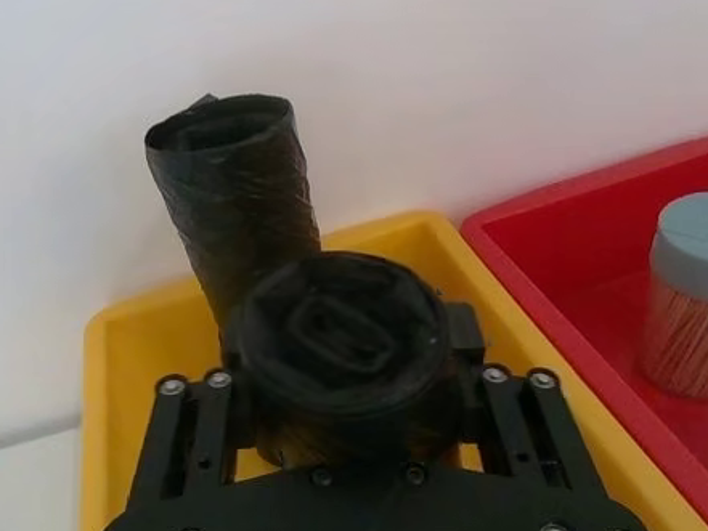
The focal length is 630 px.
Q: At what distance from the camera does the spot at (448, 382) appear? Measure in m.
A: About 0.140 metres
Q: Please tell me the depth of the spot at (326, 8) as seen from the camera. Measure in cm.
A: About 25.7 centimetres
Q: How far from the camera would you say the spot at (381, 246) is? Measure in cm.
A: About 32.6 centimetres
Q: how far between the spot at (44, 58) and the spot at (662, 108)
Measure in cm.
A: About 29.8 centimetres
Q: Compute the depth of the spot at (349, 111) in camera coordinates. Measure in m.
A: About 0.288 metres
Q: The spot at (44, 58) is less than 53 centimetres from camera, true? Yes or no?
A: Yes
